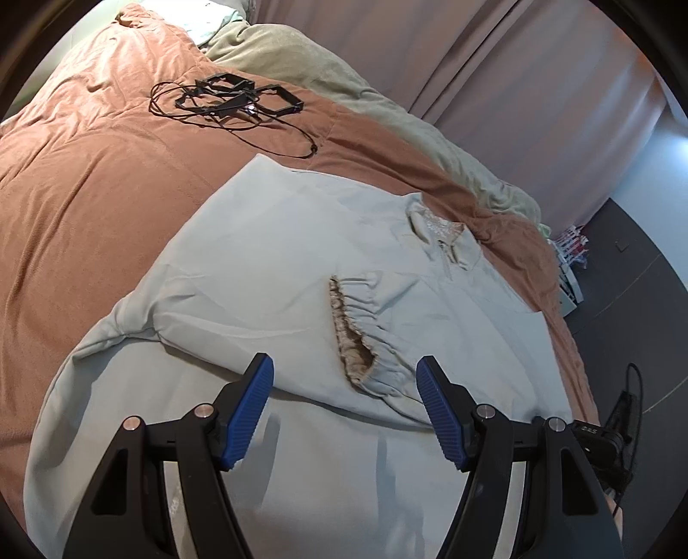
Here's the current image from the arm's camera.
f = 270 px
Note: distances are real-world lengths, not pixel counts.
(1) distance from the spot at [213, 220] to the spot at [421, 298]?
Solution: Approximately 23.7 cm.
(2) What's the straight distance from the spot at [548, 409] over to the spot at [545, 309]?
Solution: Approximately 36.6 cm.
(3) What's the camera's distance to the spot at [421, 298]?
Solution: Approximately 29.7 cm.
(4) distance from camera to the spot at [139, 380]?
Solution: Approximately 11.7 cm.
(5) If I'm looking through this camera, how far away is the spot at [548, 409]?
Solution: Approximately 30.3 cm.
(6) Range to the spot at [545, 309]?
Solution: Approximately 56.4 cm.
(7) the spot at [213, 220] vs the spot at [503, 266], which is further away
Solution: The spot at [503, 266].
